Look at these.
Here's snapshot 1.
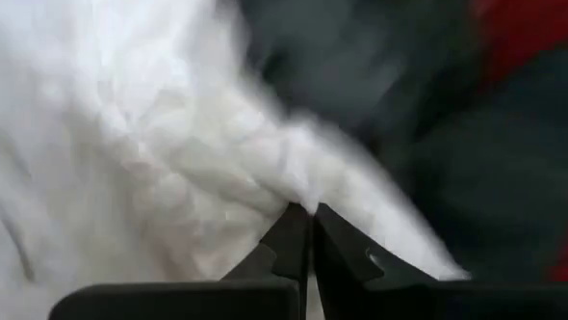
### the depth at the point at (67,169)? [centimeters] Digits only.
13.4

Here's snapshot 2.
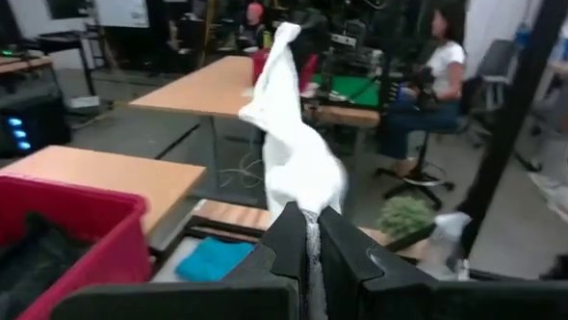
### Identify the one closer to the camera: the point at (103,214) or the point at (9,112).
point at (103,214)

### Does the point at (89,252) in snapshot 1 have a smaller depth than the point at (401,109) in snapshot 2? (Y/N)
Y

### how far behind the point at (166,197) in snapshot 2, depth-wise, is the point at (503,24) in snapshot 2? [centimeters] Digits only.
212.7

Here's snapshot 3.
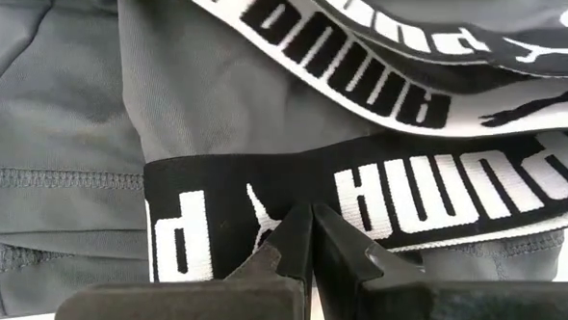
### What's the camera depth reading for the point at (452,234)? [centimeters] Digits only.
9.9

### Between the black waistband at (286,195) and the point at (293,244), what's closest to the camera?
point at (293,244)

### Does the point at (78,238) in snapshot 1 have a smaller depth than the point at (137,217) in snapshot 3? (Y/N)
N

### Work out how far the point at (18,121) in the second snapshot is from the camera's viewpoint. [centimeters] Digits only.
253.8

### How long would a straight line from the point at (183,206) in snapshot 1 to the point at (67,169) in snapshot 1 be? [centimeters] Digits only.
5.7

